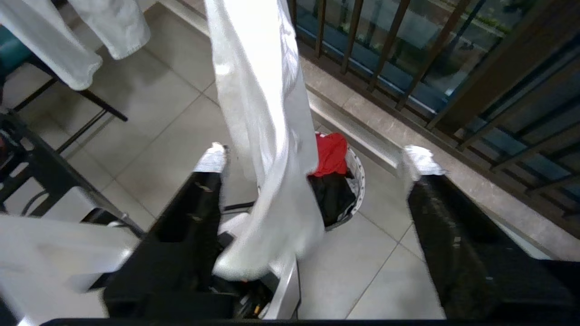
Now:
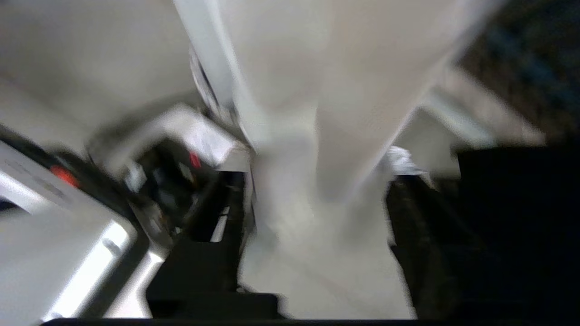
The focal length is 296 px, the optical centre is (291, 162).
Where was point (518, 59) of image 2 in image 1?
[566, 188]
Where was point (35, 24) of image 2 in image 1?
[146, 142]
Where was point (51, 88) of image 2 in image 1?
[143, 189]
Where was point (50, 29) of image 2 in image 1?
[155, 145]
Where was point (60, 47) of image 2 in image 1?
[158, 158]
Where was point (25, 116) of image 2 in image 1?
[117, 209]
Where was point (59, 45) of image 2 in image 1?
[157, 156]
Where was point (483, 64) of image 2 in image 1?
[529, 190]
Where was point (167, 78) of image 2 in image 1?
[234, 186]
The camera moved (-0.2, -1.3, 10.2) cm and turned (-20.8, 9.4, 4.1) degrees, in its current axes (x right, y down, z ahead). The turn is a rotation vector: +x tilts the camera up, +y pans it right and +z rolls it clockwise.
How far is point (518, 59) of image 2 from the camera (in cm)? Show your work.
Same point in image 1: (566, 188)
Lens distortion: small
Corrected for the turn = (566, 188) rotated by (20.8, -9.4, -4.1) degrees = (494, 65)
Shift in x = 494 − 518 = -24 px
Pixels from centre = 494 − 291 = 203 px
Depth = (focal length × move right − pixels from centre × move ahead) ÷ shift = (296 × (-0.2) − 203 × 10.2) ÷ (-24) = (-59.2 − 2070.6) ÷ (-24) = -2129.8 ÷ (-24) = 88.7 cm
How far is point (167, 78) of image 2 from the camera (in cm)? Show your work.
Same point in image 1: (234, 186)
Lens distortion: small
Corrected for the turn = (234, 186) rotated by (20.8, -9.4, -4.1) degrees = (176, 81)
Shift in x = 176 − 167 = 9 px, too small to triangulate
Estimated depth ≈ 116.8 cm
